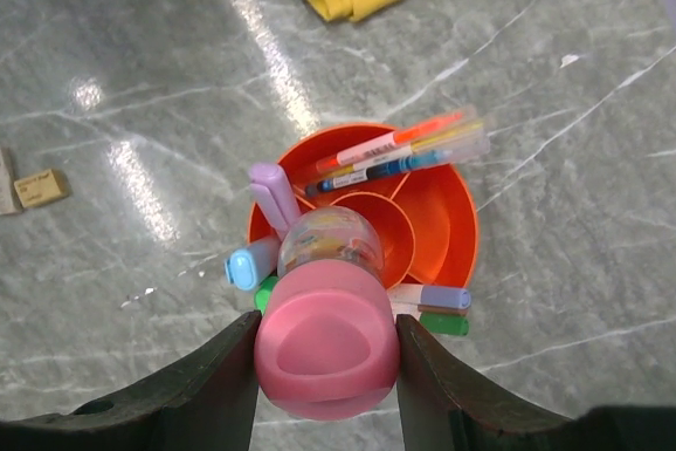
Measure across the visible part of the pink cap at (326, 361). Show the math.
Physical size ≈ 4.6 cm
Opposite edges: (326, 260), (326, 419)
Size in the image = 419 − 260 = 159 px
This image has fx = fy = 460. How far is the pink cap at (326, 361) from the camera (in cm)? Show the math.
Distance from the camera = focal length × physical size ÷ size in the image = 460 × 4.6 ÷ 159 = 13.3 cm
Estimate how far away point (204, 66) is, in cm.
37.2
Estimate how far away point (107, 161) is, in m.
0.378
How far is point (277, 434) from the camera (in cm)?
40.9
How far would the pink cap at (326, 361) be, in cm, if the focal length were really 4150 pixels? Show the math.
Distance from the camera = focal length × physical size ÷ size in the image = 4150 × 4.6 ÷ 159 = 120.1 cm
